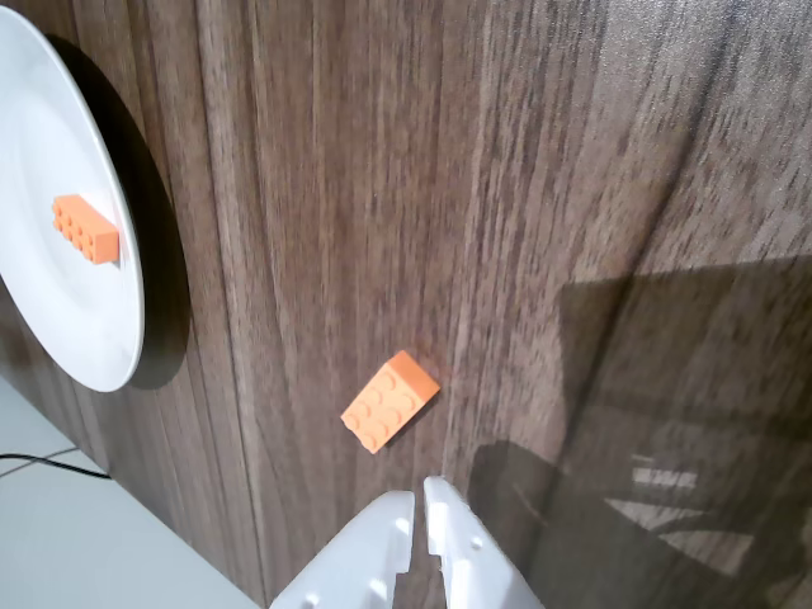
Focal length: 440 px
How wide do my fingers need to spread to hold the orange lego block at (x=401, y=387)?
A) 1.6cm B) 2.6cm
A)
